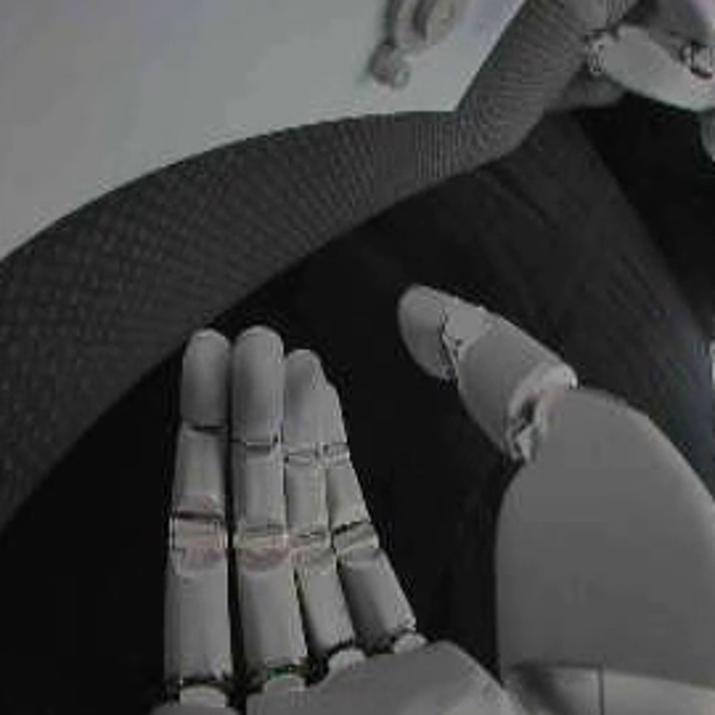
**How much distance lies between the spot at x=390, y=62 and the spot at x=136, y=332, point to point?
[A] 42.6 centimeters
[B] 19.4 centimeters
[C] 28.7 centimeters**
[B]

**How far is the spot at x=390, y=62 from me, looking through this camera?
[A] 9.2 centimeters
[B] 19.2 centimeters
[C] 4.4 centimeters
[D] 2.1 centimeters**
[B]

**i need the depth for the spot at x=170, y=337
[A] 23.5 centimeters
[B] 33.5 centimeters**
[A]

**what depth is the spot at x=480, y=268 at
[A] 12.1 centimeters
[B] 48.9 centimeters
[C] 24.3 centimeters
[D] 98.4 centimeters**
[D]

**How far off is the spot at x=671, y=372 from whoever took this picture?
[A] 46.9 centimeters
[B] 135.4 centimeters
[C] 79.7 centimeters**
[B]

